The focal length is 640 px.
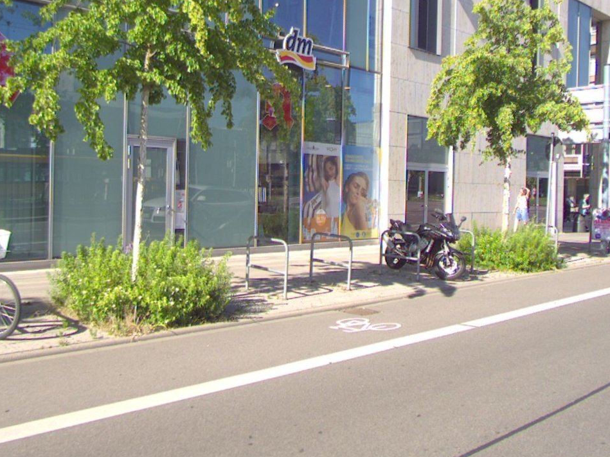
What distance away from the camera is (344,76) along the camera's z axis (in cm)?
1650

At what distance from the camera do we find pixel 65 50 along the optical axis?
699cm

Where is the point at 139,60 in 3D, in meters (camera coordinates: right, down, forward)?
(-2.14, -2.10, 7.97)

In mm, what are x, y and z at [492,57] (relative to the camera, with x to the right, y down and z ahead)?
(3945, -3529, 14049)

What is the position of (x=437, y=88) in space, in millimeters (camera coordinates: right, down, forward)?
(3824, -3969, 19172)

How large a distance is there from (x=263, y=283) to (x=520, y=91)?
911cm

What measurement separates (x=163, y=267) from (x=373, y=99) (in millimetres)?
11317

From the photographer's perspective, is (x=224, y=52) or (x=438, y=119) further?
(x=438, y=119)

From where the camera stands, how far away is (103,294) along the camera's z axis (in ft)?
23.6

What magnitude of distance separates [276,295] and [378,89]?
9925 millimetres

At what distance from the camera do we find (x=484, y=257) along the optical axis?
15.0 m

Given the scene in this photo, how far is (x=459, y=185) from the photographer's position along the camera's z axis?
2039cm

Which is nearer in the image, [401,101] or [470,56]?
[470,56]

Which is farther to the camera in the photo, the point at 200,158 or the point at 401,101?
the point at 401,101

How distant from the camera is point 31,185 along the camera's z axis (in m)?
10.6

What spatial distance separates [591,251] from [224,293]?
13.5 meters

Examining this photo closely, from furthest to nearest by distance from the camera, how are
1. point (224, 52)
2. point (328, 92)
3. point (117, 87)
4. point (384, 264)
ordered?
point (328, 92) > point (384, 264) > point (224, 52) > point (117, 87)

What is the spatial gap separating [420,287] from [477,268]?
316 centimetres

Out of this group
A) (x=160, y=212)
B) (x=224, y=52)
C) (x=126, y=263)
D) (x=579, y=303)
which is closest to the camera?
(x=126, y=263)

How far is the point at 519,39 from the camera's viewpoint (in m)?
16.2

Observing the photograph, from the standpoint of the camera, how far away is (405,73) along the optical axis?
17998 millimetres

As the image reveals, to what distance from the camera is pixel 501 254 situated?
1469cm

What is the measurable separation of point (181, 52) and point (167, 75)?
2.41 feet
